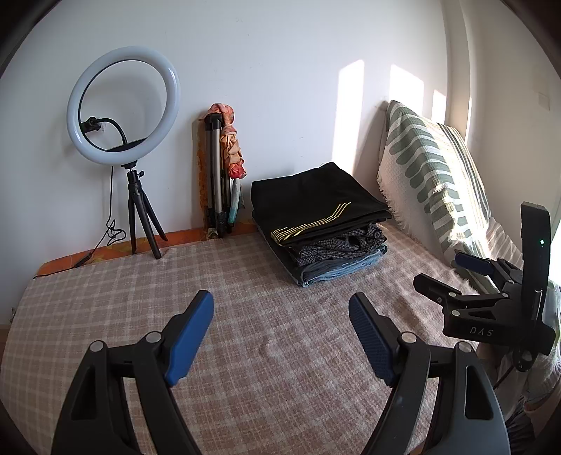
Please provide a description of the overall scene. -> A bed with a checked cover stands against a pale wall, and a stack of folded dark and blue clothing lies on it beside a patterned cushion. A ring light on a black tripod stands near the wall on the left. Black gripper fingers with blue pads are visible in the foreground, and another black gripper device appears on the right.
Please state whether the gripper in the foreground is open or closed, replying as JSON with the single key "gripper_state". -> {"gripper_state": "open"}
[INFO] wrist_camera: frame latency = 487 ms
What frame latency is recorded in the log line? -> 487 ms
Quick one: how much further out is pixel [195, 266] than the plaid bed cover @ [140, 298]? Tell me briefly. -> Just about 9.3cm.
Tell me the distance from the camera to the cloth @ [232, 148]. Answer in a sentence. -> The cloth @ [232, 148] sits about 44.1cm away.
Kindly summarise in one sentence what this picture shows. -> The picture shows black gripper fingers with blue pads in front of a bed that holds a pile of folded clothes, a ring light on a tripod and a patterned cushion.
